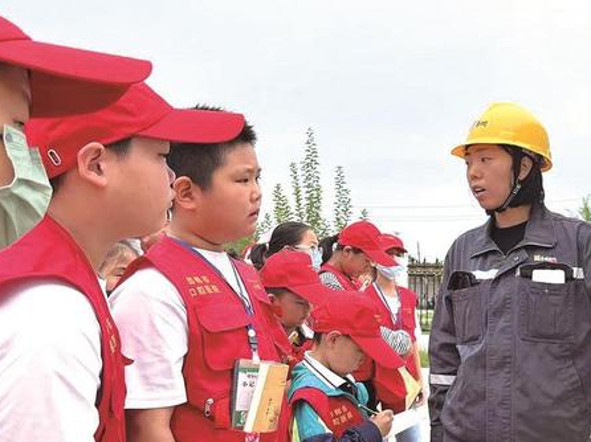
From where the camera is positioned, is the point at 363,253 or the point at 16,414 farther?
the point at 363,253

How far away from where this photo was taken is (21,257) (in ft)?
4.46

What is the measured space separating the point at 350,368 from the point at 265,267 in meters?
0.80

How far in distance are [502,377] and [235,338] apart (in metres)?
1.10

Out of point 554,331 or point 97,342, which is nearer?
point 97,342

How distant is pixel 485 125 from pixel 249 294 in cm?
124

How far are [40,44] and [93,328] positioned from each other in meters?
0.54

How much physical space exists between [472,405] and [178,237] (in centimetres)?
130

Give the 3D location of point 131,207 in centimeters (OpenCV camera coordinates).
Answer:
(-36, -3, 159)

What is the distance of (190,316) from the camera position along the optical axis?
1912 mm

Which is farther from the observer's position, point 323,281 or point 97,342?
point 323,281

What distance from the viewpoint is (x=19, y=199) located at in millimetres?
1037

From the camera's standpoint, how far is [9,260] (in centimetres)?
136

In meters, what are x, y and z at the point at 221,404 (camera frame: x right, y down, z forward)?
(-0.20, 0.50, 1.92)

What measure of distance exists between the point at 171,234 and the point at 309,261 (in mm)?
1298

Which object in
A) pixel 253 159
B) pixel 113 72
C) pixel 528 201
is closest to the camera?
pixel 113 72

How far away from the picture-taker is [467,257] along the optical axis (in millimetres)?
2896

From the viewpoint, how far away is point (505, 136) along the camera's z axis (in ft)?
8.89

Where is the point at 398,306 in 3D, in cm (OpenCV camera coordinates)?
(75, 62, 503)

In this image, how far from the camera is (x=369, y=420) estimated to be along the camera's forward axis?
2.66 m

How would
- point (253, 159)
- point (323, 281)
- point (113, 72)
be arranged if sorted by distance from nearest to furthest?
point (113, 72)
point (253, 159)
point (323, 281)

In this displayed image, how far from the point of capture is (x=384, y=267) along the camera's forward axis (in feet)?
16.4

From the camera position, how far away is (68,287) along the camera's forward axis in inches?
53.2
